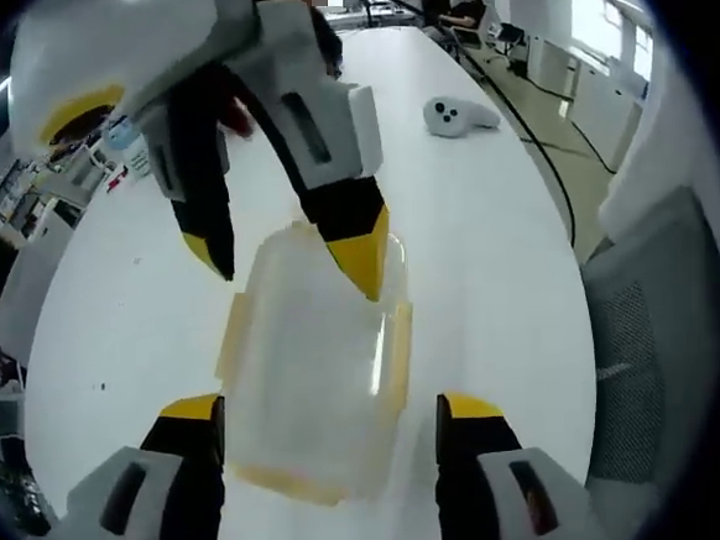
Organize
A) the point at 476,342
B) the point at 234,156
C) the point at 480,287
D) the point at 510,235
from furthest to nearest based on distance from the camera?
1. the point at 234,156
2. the point at 510,235
3. the point at 480,287
4. the point at 476,342

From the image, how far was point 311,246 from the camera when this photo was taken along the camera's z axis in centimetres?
27.0

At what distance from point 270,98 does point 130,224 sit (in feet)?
1.751

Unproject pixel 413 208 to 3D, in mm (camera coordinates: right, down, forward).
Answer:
(60, -68, 280)

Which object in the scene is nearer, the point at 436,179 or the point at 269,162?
the point at 436,179

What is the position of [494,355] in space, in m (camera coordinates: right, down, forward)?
(0.115, 0.071, 0.194)

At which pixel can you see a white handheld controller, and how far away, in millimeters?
[458, 115], 313 millimeters

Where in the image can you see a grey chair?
[656, 335]

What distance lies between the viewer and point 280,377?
20.6 cm

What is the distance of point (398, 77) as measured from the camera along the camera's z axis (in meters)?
0.490

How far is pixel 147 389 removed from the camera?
20.5 centimetres

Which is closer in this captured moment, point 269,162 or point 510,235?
point 510,235

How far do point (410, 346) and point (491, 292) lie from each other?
0.304 feet

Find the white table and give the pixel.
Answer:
(496, 248)

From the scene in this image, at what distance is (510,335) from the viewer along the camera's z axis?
0.200 metres

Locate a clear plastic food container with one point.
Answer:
(314,360)

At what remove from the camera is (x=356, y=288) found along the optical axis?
0.240 metres

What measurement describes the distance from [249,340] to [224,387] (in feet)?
0.175

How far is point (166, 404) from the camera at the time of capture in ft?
0.642

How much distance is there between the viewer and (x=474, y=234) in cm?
25.5

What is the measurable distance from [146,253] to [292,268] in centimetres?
27.4
